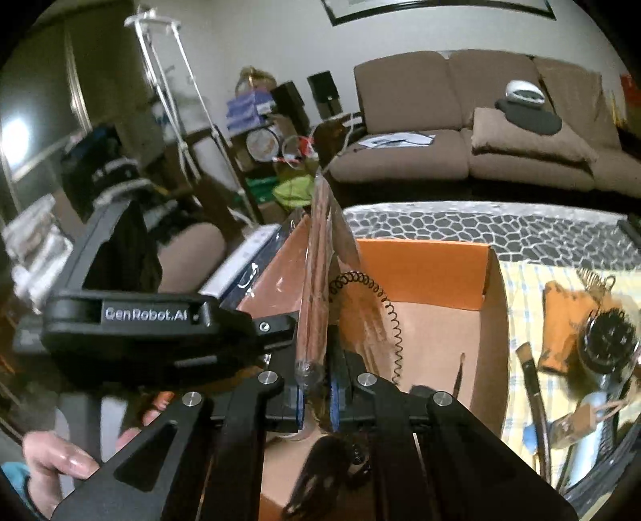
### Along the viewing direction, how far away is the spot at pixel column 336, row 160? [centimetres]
103.0 centimetres

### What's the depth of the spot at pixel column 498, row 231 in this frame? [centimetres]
34.7 centimetres

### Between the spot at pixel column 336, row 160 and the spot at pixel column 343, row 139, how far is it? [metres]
0.192 metres

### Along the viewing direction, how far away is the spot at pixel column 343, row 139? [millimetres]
1121 millimetres

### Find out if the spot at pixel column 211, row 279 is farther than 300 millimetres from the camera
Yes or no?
Yes

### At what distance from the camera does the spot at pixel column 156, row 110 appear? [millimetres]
837 millimetres

